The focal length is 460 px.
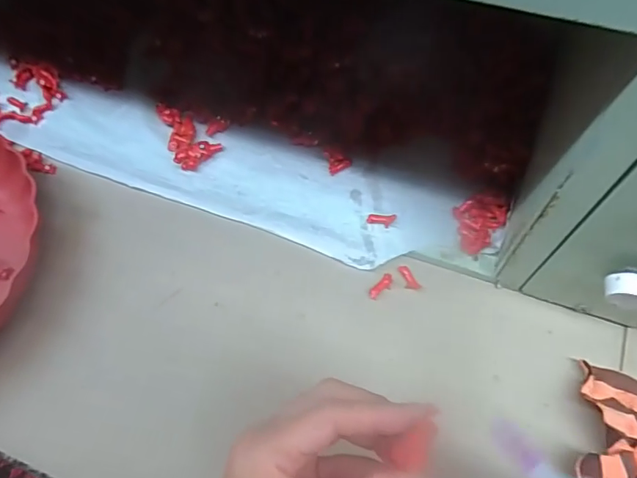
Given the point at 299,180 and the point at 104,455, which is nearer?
the point at 104,455

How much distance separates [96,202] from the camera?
1.328 ft

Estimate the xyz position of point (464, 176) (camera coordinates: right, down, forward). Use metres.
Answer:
(0.120, -0.052, 0.382)

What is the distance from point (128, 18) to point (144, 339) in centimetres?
31.8

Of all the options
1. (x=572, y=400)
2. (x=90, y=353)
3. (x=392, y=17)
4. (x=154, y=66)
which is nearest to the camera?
(x=572, y=400)

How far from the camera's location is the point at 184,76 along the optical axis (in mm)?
435

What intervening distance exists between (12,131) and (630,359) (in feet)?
1.823

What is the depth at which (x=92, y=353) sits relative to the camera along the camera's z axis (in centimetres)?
35.2

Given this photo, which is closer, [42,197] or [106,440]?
[106,440]

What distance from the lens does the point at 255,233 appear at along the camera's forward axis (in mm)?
389

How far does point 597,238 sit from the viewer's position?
27.5cm

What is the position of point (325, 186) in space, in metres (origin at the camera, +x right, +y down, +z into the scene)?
(0.006, -0.045, 0.394)

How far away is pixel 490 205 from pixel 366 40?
7.05 inches

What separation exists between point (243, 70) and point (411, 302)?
0.260 m

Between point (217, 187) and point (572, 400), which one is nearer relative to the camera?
point (572, 400)

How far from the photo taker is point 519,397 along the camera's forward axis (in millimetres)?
324

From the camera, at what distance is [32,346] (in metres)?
0.353

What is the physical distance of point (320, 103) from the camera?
0.406m

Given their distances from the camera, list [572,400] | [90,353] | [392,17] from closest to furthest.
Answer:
[572,400], [90,353], [392,17]

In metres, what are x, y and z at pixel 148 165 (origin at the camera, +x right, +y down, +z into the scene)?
(-0.151, -0.066, 0.413)

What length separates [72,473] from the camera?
316 millimetres

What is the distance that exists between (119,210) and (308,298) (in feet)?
0.593

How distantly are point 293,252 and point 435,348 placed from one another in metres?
0.134
